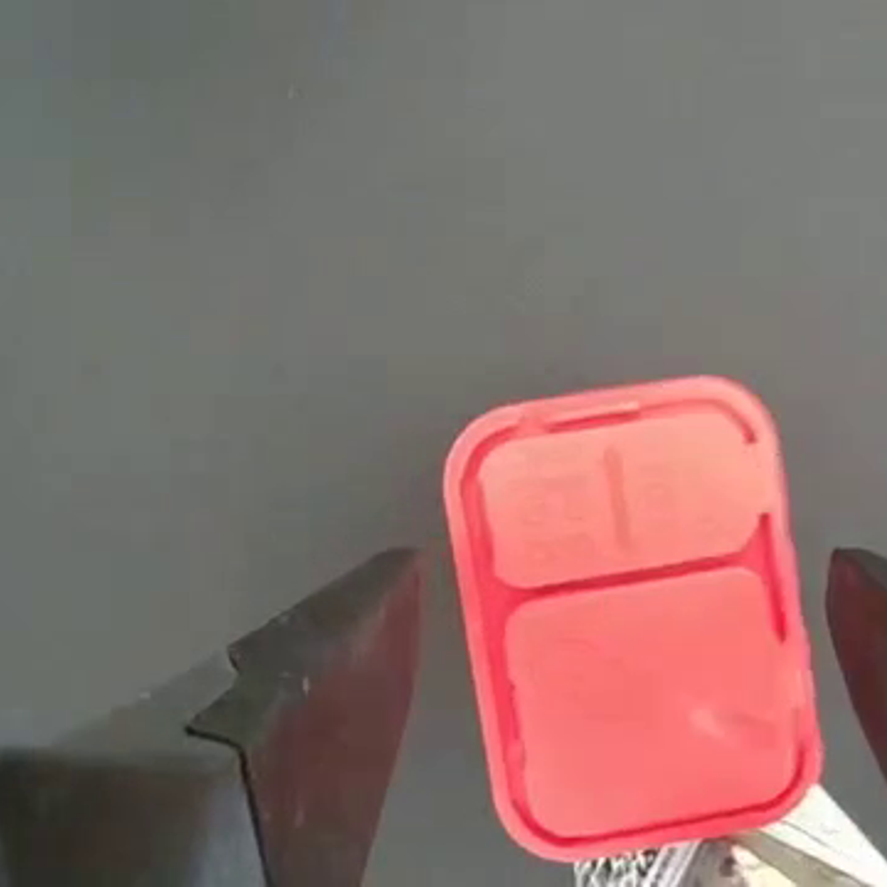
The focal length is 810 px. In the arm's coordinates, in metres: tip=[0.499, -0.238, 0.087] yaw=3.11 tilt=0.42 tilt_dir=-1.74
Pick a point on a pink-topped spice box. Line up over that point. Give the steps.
Pink-topped spice box: at (636, 612)
Where the gripper would land: (623, 582)
Offset right in the image ≈ 0.002 m
Offset up in the image ≈ -0.005 m
Image right, in the arm's axes = (cos(yaw), sin(yaw)) = (cos(3.11), sin(3.11)) = (-1.000, 0.032)
Image up, in the arm's axes = (-sin(yaw), cos(yaw)) = (-0.032, -1.000)
Move = offset right · image right + offset up · image up = 0.002 · (-1.000, 0.032) + (-0.005) · (-0.032, -1.000) = (-0.002, 0.005) m
Target = tip + move = (0.499, -0.238) + (-0.002, 0.005) = (0.497, -0.233) m
Distance to move = √((-0.002)² + 0.005²) = 0.005 m
Lined up before moving (within 0.02 m)? 0.005 < 0.02, so yes
